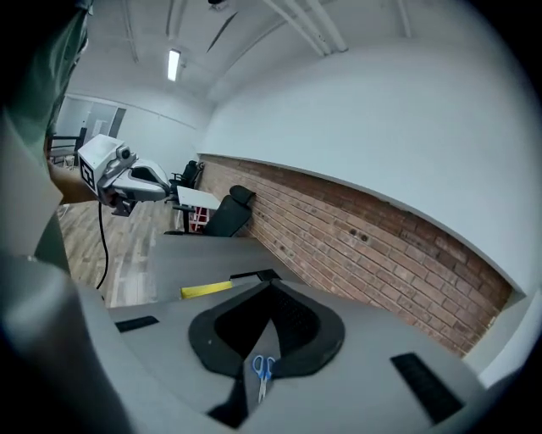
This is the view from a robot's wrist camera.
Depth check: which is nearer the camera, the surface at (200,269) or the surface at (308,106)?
The surface at (200,269) is closer to the camera.

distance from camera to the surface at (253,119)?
Close to 1.23 m.

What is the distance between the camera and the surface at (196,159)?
Looks like 3.26 m.

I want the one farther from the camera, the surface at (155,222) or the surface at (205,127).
The surface at (205,127) lies farther out.

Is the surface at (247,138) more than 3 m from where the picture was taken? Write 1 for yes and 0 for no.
0

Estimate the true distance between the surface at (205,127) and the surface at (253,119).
2.87 m or so.

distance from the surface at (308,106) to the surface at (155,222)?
2.57 m

